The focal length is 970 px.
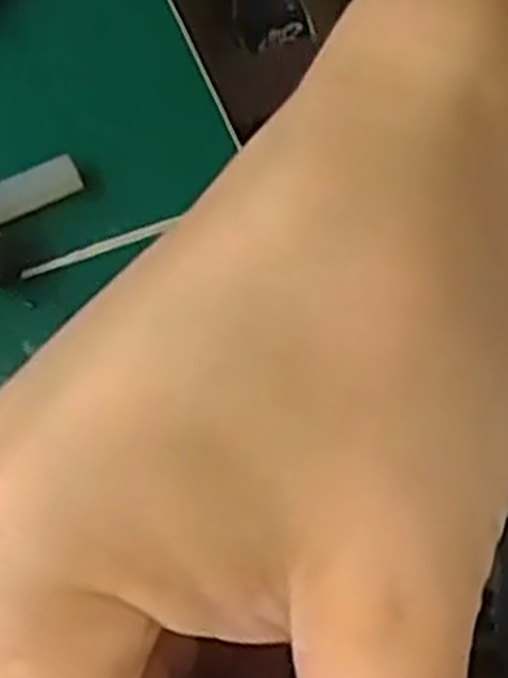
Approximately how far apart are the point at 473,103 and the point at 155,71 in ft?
0.642

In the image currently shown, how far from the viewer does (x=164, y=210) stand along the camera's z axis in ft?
0.948

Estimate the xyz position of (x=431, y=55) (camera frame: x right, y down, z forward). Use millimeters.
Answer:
(26, -42, 140)

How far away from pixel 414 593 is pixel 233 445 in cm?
2.9

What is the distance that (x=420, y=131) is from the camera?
133 millimetres

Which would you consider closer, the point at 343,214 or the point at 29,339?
the point at 343,214

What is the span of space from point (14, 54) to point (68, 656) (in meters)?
0.245

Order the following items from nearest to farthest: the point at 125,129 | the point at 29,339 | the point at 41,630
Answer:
the point at 41,630 < the point at 29,339 < the point at 125,129

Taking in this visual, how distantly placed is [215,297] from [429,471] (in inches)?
1.33

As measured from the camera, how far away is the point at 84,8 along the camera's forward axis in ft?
1.062

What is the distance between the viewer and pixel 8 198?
28.5cm

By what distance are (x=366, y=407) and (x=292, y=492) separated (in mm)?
13

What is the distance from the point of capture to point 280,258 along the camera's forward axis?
0.121 m

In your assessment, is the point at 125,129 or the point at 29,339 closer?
the point at 29,339

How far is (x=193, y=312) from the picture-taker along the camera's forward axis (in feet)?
0.399

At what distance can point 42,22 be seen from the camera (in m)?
0.322

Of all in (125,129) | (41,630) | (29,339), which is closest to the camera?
(41,630)

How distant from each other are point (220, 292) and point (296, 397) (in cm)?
1.6

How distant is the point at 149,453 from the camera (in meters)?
0.115

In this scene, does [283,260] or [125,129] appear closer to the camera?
[283,260]

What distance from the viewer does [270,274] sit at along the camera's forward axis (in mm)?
121

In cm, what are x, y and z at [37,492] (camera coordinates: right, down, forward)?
(-2.4, 1.7, 11.5)

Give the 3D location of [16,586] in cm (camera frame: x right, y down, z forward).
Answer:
(-2.6, 2.7, 11.4)
